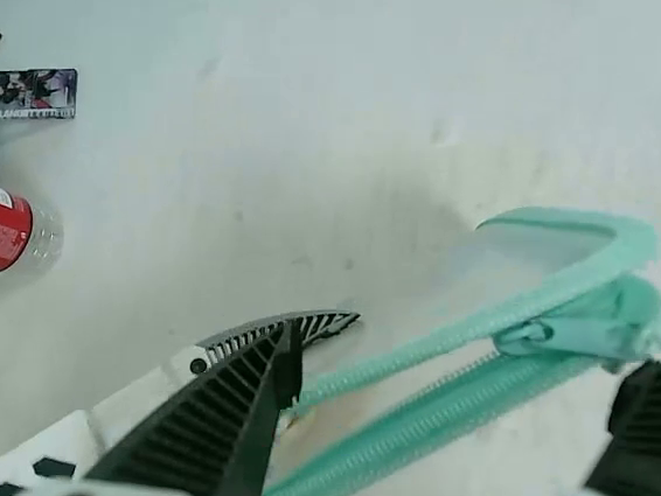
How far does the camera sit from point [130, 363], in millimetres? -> It's about 376 millimetres away.
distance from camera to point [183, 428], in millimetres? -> Maybe 96 millimetres.
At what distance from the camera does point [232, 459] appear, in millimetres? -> Depth: 90 millimetres.
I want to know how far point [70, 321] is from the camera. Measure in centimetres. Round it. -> About 40 centimetres from the camera.
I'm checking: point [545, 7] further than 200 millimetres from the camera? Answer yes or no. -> Yes.
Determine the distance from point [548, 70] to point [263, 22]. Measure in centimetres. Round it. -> ~22 centimetres
